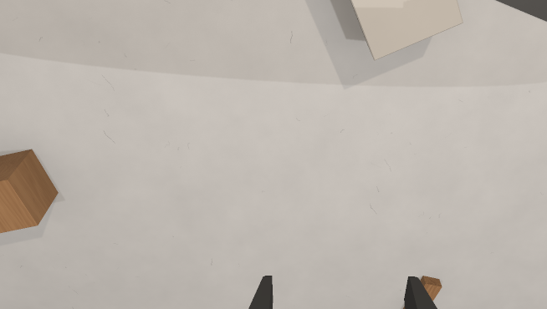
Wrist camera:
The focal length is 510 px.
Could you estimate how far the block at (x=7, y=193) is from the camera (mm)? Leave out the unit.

471

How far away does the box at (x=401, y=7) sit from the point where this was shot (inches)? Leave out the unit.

15.1

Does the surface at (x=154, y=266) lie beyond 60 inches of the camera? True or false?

false

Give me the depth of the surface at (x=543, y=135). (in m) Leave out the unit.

0.493

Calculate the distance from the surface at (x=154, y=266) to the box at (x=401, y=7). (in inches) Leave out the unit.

15.6

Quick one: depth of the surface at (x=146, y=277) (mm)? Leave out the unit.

600

